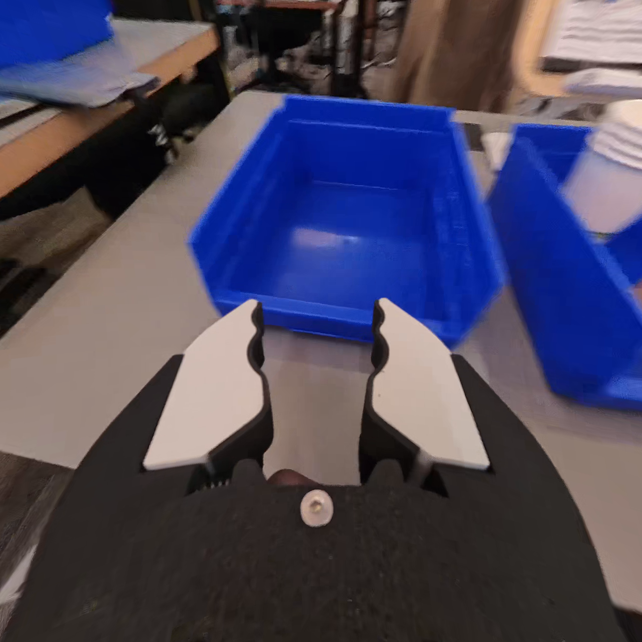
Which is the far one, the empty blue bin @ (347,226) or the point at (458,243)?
The empty blue bin @ (347,226)
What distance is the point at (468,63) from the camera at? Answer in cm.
131.2 cm
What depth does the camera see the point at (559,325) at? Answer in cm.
22.5 cm
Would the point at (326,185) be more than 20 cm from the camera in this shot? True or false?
True
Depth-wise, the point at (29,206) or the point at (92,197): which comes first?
The point at (29,206)
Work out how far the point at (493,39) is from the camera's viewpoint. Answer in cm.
123.2 cm
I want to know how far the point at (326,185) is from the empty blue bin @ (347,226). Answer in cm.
10.0 cm
